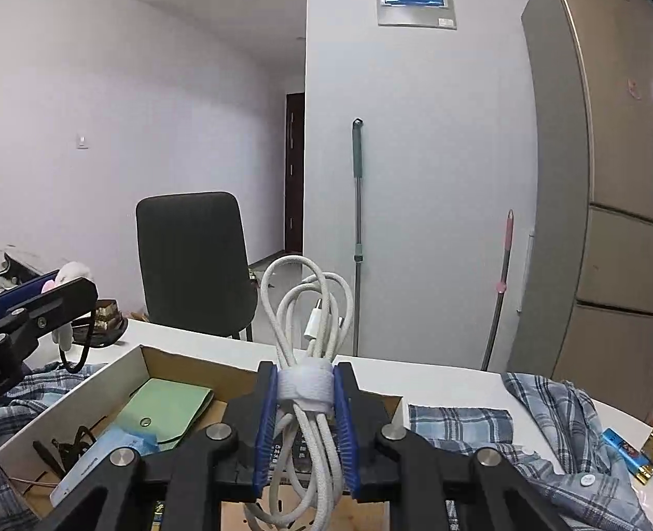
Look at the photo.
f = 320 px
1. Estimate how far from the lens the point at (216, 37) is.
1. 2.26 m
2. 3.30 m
1
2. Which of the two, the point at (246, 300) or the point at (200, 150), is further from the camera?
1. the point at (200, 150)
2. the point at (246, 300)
1
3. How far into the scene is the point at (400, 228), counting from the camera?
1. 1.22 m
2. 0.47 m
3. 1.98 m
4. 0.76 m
1
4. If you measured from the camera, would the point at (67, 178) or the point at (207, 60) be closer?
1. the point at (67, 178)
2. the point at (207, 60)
1
